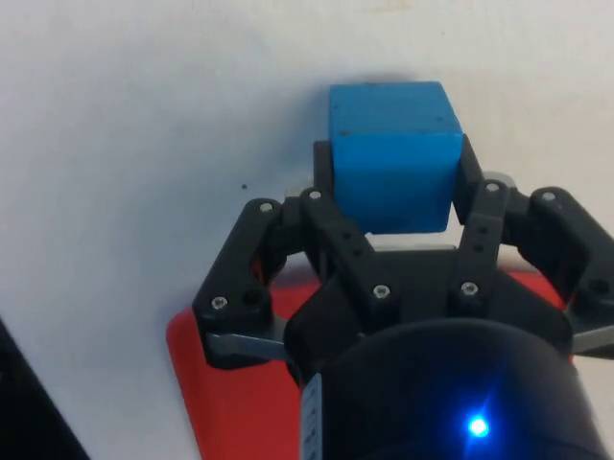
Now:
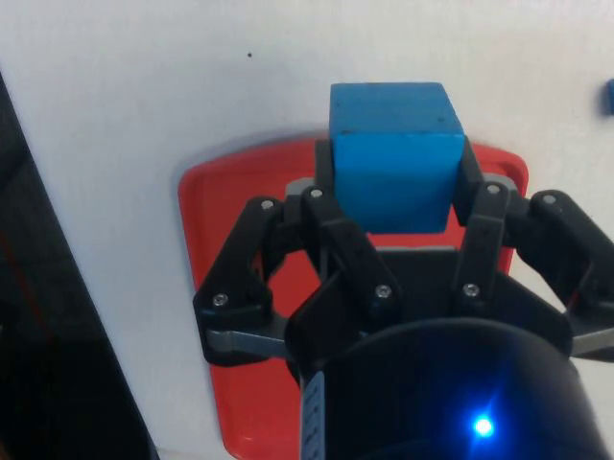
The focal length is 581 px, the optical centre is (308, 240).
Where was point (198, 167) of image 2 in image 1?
[188, 312]
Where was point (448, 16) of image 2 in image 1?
[489, 131]
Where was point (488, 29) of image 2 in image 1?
[539, 142]
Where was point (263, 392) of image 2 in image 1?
out of view
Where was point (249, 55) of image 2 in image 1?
[244, 186]
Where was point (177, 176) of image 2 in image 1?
[165, 316]
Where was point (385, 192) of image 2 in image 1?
moved
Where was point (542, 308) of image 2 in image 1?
on the gripper
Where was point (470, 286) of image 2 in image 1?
on the gripper
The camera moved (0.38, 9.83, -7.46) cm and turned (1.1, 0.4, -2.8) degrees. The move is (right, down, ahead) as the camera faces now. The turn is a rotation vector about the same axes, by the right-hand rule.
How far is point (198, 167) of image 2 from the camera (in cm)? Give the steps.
Match in image 1: (188, 312)
Lens distortion: small
Without the rotation = (188, 312) rotated by (-1.1, -0.4, 2.8) degrees = (180, 317)
Parallax in y = 317 - 167 = 150 px
Pixels from centre = 317 - 240 = 77 px
Depth = (focal length × move down - pixels from centre × move ahead) / parallax = (581 × 9.83 - 77 × (-7.46)) / 150 = (5711.23 - (-574.42)) / 150 = 6285.65 / 150 = 41.9 cm
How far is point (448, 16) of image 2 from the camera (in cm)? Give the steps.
Match in image 1: (489, 131)
Lens distortion: small
Without the rotation = (489, 131) rotated by (-1.1, -0.4, 2.8) degrees = (489, 152)
Parallax in y = 152 - 16 = 136 px
Pixels from centre = 152 - 240 = -88 px
Depth = (focal length × move down - pixels from centre × move ahead) / parallax = (581 × 9.83 - (-88) × (-7.46)) / 136 = (5711.23 - 656.48) / 136 = 5054.75 / 136 = 37.2 cm
